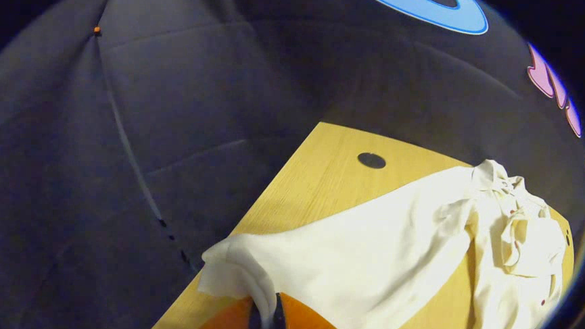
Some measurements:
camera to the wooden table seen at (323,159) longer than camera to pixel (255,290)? Yep.
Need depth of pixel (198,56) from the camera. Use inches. 14.5
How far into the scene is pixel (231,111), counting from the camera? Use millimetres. 475
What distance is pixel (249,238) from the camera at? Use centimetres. 17.7
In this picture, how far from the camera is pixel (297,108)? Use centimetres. 49.5
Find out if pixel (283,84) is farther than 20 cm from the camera Yep.
